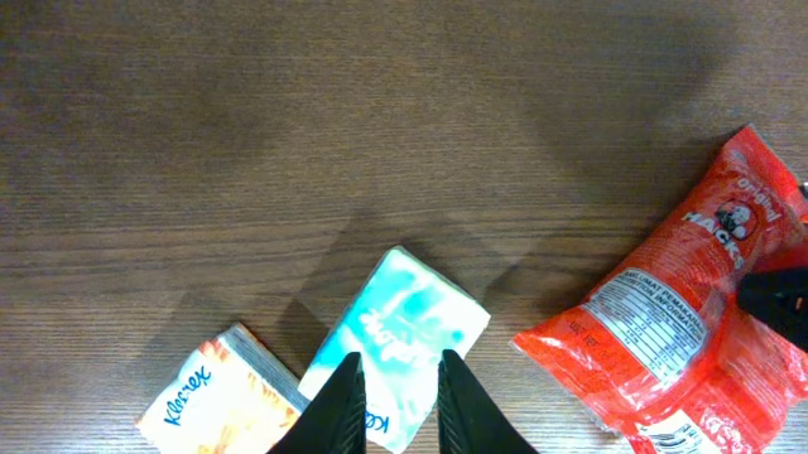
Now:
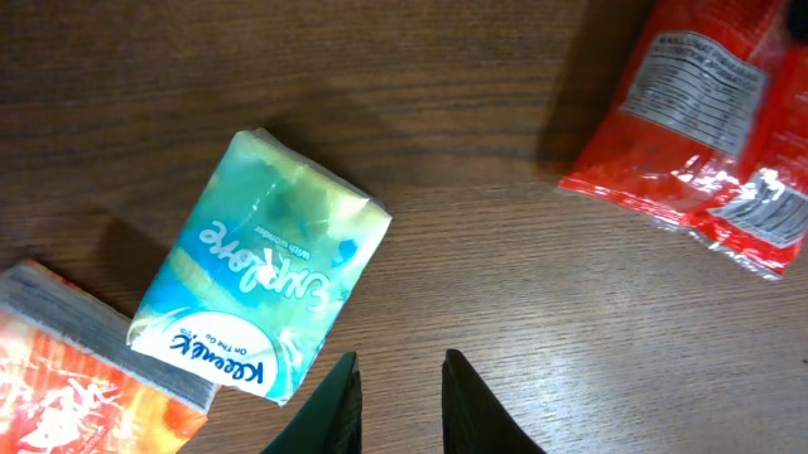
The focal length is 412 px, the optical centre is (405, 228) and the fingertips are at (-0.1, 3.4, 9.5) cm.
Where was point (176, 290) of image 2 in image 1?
[337, 355]
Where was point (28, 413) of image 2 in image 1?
[234, 430]
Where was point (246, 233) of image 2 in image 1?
[389, 319]
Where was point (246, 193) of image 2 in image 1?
[394, 291]
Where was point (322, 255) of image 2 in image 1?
[440, 339]
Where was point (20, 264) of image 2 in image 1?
[235, 325]
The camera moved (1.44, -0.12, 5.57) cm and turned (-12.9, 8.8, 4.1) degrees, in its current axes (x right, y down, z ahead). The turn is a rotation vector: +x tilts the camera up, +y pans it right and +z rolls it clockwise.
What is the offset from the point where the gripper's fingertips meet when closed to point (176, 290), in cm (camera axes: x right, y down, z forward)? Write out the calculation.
In image 1: (337, 355)
Lens distortion: small
With the camera's turn undone = (337, 355) rotated by (12.9, -8.8, -4.1) degrees = (280, 268)
Shift in x = 280 - 176 = 104 px
Pixels from centre = 280 - 405 = -125 px
Depth = (focal length * move right - pixels from centre * move ahead) / shift = (412 * 1.44 - (-125) * 5.57) / 104 = (593.28 - (-696.25)) / 104 = 1289.53 / 104 = 12.4 cm
Right of the camera = (x - centre x) * depth / focal length = (176 - 405) * 12.4 / 412 = -6.9 cm
Down from the camera = (y - centre y) * depth / focal length = (290 - 228) * 12.4 / 412 = 1.9 cm
Offset = (right, down, depth) - fingertips = (-6.9, 1.9, 12.4) - (-0.1, 3.4, 9.5) = (-6.8, -1.5, 2.9) cm
Between the fingers? no
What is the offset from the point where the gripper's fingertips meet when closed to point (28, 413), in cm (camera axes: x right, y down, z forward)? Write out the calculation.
In image 1: (234, 430)
Lens distortion: small
With the camera's turn undone = (234, 430) rotated by (12.9, -8.8, -4.1) degrees = (185, 348)
Shift in x = 185 - 28 = 157 px
Pixels from centre = 185 - 405 = -220 px
Depth = (focal length * move right - pixels from centre * move ahead) / shift = (412 * 1.44 - (-220) * 5.57) / 157 = (593.28 - (-1225.4)) / 157 = 1818.68 / 157 = 11.6 cm
Right of the camera = (x - centre x) * depth / focal length = (28 - 405) * 11.6 / 412 = -10.6 cm
Down from the camera = (y - centre y) * depth / focal length = (413 - 228) * 11.6 / 412 = 5.2 cm
Offset = (right, down, depth) - fingertips = (-10.6, 5.2, 11.6) - (-0.1, 3.4, 9.5) = (-10.5, 1.8, 2.1) cm
Between the fingers? no
